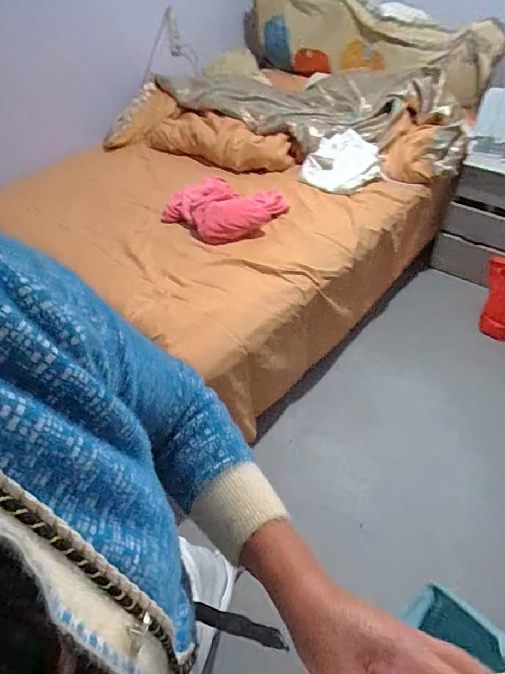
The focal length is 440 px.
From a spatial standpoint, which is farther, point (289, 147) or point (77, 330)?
point (289, 147)

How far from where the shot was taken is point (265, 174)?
5.877ft

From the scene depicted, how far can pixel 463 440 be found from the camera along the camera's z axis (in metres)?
1.703

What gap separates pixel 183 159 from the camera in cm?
183.0

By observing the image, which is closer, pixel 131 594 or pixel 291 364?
pixel 131 594

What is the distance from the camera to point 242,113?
77.55 inches

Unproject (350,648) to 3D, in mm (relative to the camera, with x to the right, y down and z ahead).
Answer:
(67, 212, 299)

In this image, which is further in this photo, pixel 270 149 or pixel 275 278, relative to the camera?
pixel 270 149

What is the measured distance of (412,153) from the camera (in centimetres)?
166.2

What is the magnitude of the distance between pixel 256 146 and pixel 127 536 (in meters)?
1.767

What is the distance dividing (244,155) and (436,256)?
0.979m

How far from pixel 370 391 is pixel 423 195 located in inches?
31.39

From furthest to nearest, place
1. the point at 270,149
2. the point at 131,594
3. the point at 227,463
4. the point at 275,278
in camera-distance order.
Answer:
1. the point at 270,149
2. the point at 275,278
3. the point at 227,463
4. the point at 131,594

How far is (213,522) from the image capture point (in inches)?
15.48

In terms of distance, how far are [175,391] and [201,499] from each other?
0.330 feet

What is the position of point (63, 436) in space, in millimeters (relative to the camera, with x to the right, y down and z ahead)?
(-98, 52, 226)

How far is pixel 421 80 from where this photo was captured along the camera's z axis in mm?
1694

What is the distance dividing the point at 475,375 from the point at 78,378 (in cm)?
192.6

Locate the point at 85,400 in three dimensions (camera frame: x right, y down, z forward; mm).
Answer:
(-96, 36, 250)

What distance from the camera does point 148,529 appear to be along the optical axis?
27.4 cm

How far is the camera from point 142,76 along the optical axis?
2.125 metres

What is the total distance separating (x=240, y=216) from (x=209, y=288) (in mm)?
300

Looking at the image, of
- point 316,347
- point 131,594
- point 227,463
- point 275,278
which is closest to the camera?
point 131,594
